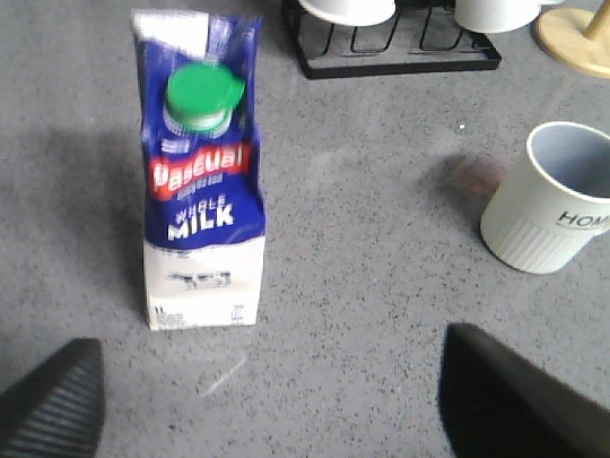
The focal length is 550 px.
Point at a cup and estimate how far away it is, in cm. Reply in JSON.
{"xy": [577, 178], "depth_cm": 45.4}
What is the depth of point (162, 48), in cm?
26.6
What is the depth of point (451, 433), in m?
0.100
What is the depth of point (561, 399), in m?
0.078
